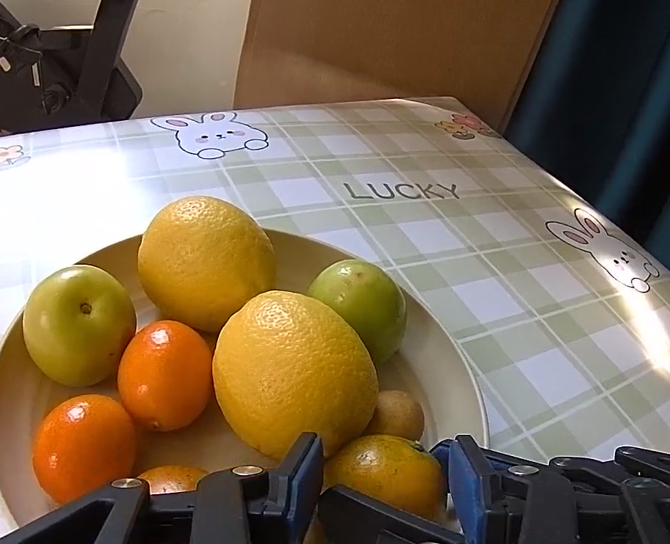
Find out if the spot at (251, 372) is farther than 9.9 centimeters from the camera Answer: yes
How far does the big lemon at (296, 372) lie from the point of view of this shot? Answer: about 17.3 centimeters
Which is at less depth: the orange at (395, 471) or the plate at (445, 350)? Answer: the orange
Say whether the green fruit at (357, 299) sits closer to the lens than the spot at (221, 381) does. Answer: no
